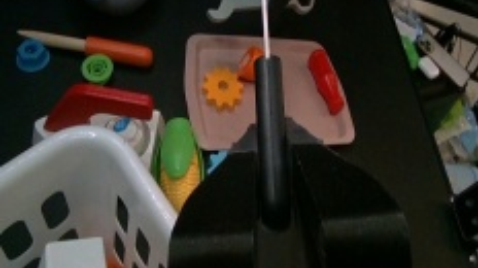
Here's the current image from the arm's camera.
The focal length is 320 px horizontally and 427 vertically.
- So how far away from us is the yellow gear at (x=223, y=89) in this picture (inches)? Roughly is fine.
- That's 16 in.
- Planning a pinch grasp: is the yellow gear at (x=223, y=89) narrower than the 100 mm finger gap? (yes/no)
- yes
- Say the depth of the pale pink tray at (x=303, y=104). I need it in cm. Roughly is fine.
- Its depth is about 44 cm.
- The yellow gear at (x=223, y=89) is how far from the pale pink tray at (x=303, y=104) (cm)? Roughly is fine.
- About 11 cm.
